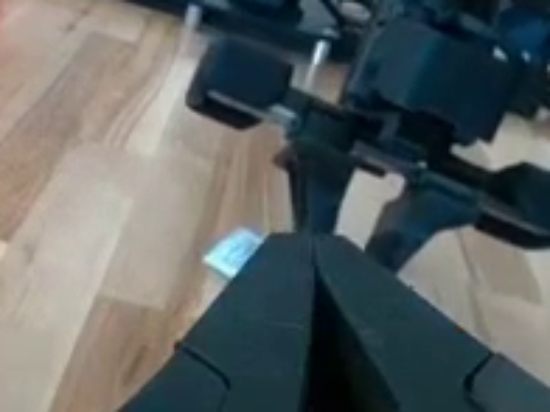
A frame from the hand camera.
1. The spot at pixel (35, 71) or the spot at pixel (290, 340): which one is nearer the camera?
spot at pixel (290, 340)
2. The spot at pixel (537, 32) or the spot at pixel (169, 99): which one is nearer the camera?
spot at pixel (537, 32)
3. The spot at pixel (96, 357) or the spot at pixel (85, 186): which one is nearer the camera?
spot at pixel (96, 357)
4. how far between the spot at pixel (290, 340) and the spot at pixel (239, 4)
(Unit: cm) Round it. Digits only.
68
